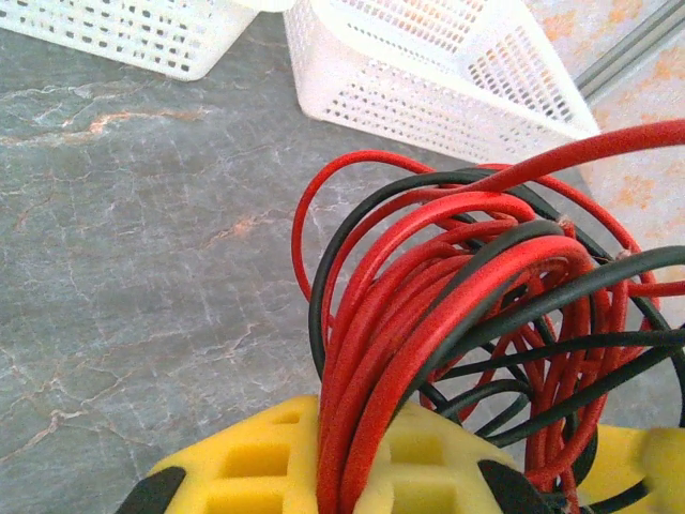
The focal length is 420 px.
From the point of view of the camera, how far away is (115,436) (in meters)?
0.20

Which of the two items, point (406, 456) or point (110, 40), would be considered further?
point (110, 40)

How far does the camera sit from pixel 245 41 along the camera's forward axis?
0.39 meters

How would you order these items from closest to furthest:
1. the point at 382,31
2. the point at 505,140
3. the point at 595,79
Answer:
1. the point at 505,140
2. the point at 382,31
3. the point at 595,79

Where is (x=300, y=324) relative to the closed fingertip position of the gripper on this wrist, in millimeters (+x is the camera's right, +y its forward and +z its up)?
(-26, 186, -10)

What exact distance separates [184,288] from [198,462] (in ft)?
0.66

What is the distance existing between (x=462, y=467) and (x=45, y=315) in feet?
0.73

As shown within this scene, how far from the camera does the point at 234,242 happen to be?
11.18 inches

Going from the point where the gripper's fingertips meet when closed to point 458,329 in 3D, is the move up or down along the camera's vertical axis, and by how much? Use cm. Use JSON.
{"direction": "up", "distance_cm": 2.5}

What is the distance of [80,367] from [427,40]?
0.55 metres

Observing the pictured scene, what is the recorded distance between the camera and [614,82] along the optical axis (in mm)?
673

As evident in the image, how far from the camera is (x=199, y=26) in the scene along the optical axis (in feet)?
0.87

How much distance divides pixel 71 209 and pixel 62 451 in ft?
0.42

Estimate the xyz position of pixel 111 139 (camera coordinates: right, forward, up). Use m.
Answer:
(-0.148, 0.273, 0.077)

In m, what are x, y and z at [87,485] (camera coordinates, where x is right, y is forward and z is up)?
(-0.112, 0.187, -0.102)

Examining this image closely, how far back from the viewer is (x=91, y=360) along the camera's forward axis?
0.689ft

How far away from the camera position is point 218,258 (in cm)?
27.2

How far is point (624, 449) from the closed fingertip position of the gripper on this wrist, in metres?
0.12

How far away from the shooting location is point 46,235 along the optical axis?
227 millimetres

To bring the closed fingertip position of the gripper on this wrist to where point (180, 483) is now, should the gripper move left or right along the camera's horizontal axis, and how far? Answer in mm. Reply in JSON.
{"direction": "left", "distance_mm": 23}

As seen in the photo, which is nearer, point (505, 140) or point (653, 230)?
point (505, 140)

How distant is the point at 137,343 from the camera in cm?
22.4

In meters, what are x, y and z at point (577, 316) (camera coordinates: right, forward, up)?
(0.058, 0.100, -0.014)

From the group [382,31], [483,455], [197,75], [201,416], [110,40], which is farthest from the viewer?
[382,31]

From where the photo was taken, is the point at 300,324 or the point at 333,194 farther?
the point at 333,194

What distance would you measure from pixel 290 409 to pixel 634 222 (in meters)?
0.73

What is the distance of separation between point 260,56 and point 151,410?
0.32m
